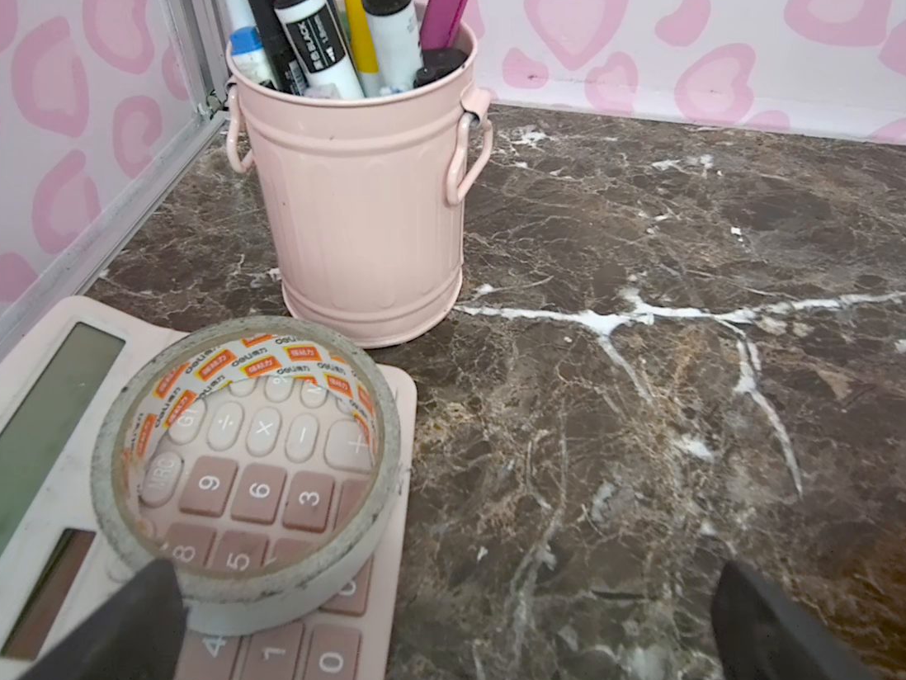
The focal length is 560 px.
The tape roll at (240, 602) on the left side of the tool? yes
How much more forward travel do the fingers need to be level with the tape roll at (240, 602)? 2.9 centimetres
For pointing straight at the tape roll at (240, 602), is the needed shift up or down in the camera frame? down
